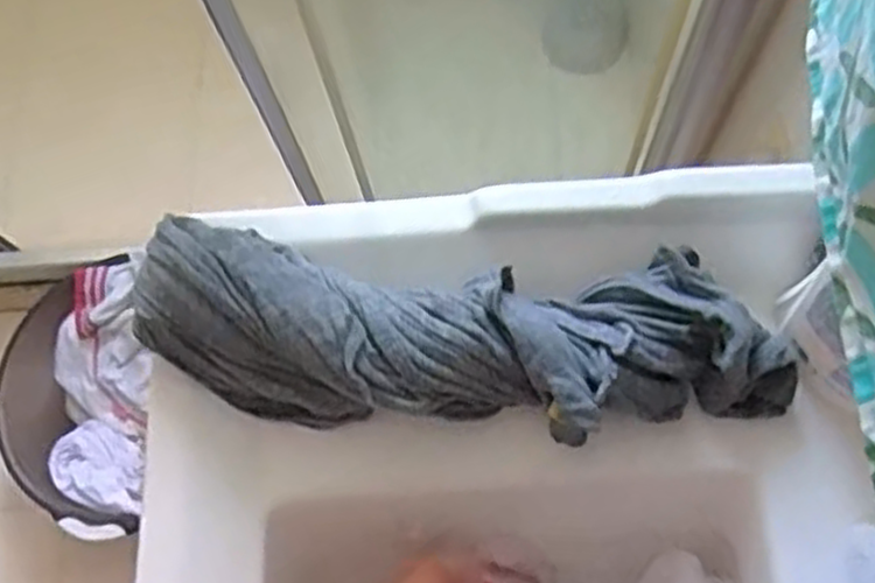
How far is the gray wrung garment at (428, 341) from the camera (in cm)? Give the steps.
Edge pixels: (135, 315), (799, 355)
Physical span ≈ 37.4 cm
Apparent span = √((799 - 135)² + (355 - 315)²) = 665 px
Focal length ≈ 890 px
Depth = focal length × physical span / apparent span = 890 × 37.4 / 665 = 50.1 cm
